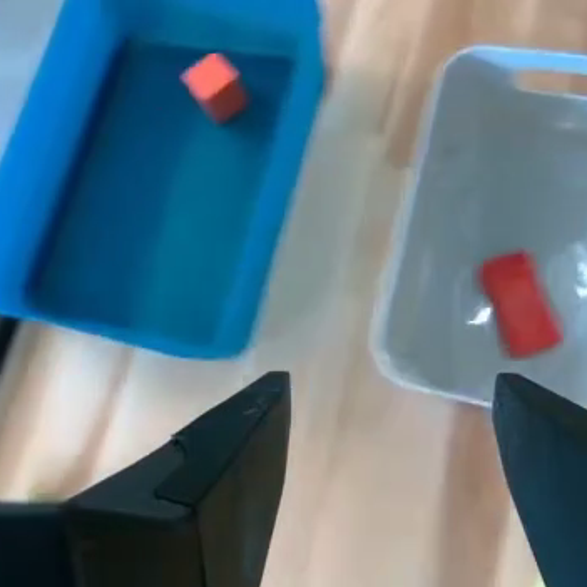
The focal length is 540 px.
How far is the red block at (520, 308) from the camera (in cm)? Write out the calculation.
Actual span: about 6.3 cm
Edge pixels: (499, 256), (539, 352)
Apparent span = sqrt((539 - 499)^2 + (352 - 256)^2) = 104 px
Distance = focal length * actual span / apparent span = 540 * 6.3 / 104 = 32.7 cm
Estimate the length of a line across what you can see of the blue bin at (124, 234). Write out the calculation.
Actual span: about 18.5 cm
Edge pixels: (20, 117), (290, 196)
Apparent span = sqrt((290 - 20)^2 + (196 - 117)^2) = 281 px
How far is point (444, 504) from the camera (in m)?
0.321
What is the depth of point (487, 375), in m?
0.332
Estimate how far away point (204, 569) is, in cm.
6.3
